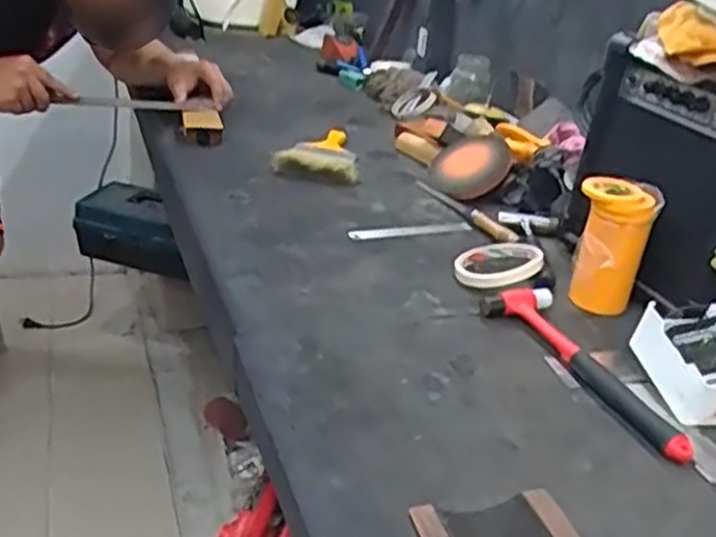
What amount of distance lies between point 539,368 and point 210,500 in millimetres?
997

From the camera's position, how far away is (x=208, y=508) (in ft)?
4.978

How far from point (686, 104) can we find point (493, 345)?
30.6cm

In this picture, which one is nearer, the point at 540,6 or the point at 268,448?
the point at 268,448

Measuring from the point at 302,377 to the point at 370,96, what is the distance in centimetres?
83.9

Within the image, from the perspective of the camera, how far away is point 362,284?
2.671ft

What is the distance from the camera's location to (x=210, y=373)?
1.770m

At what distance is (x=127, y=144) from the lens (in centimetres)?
169.9

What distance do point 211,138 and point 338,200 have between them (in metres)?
0.243

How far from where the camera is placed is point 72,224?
77.66 inches

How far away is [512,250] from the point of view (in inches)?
35.28

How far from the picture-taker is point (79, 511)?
154.3 centimetres

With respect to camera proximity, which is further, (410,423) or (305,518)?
(410,423)

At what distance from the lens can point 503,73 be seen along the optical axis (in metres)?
1.218

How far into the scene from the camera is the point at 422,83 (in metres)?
1.382

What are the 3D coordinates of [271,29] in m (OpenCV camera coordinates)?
(-0.186, -0.515, 1.681)

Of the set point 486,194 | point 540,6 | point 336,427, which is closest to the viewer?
point 336,427

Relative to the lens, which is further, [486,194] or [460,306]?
[486,194]

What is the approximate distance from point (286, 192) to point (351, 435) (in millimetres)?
501

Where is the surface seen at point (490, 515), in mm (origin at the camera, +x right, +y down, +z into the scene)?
(80, 149, 470)

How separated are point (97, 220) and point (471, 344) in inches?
55.37

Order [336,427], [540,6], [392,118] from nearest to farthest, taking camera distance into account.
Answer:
[336,427]
[540,6]
[392,118]

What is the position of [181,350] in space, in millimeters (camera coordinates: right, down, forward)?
(-433, 202, 1909)
